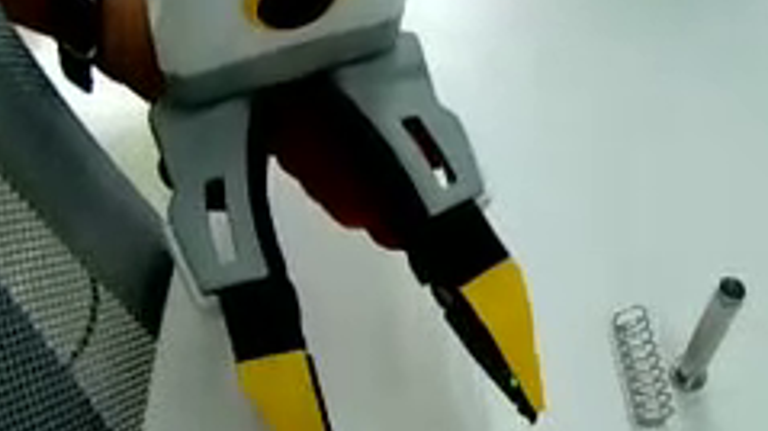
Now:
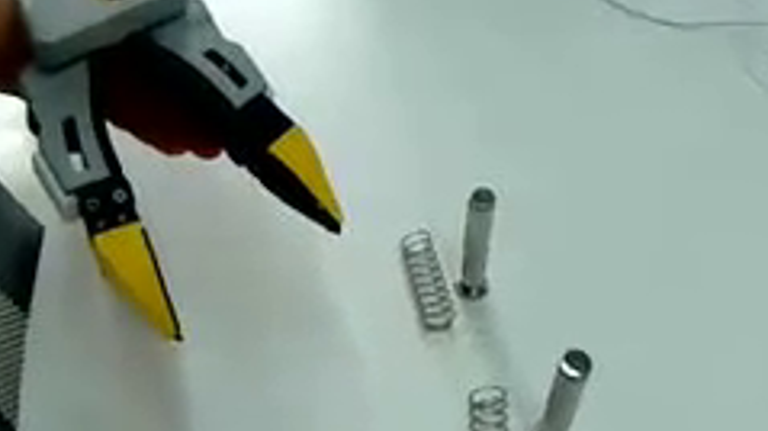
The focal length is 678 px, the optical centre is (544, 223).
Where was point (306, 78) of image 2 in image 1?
[493, 98]
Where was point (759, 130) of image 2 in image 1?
out of view
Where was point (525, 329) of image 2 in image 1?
out of view
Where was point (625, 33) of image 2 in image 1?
out of view
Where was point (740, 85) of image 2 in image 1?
out of view
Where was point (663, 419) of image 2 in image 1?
out of view
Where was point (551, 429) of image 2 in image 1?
out of view
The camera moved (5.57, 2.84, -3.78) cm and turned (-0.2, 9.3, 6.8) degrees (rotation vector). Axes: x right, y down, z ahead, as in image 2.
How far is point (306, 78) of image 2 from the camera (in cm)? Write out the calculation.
In image 1: (493, 98)
Lens distortion: too large to triangulate
Estimated depth ≈ 43.2 cm
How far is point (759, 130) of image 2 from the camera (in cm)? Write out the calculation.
In image 1: out of view, so can't triangulate
Estimated depth ≈ 46.5 cm
